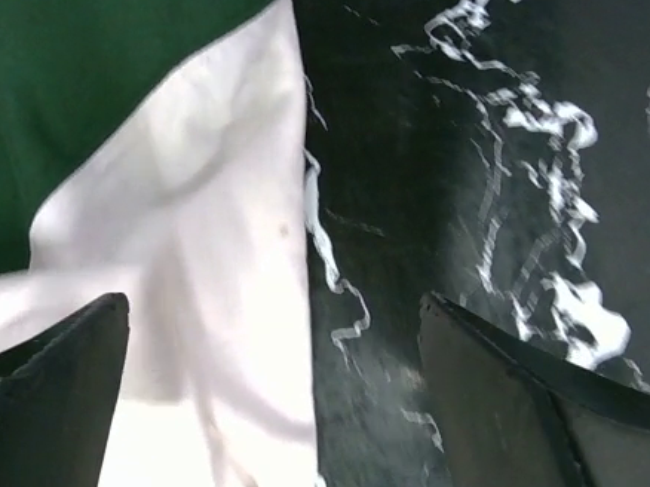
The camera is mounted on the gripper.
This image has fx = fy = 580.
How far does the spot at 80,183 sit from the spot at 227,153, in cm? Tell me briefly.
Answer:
Going straight from the spot at 227,153 to the spot at 80,183 covers 5.2 cm.
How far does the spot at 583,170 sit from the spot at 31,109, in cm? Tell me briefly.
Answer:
Going straight from the spot at 31,109 to the spot at 583,170 covers 19.7 cm.
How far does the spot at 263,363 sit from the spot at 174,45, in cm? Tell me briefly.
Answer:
Going straight from the spot at 174,45 to the spot at 263,363 covers 11.9 cm.
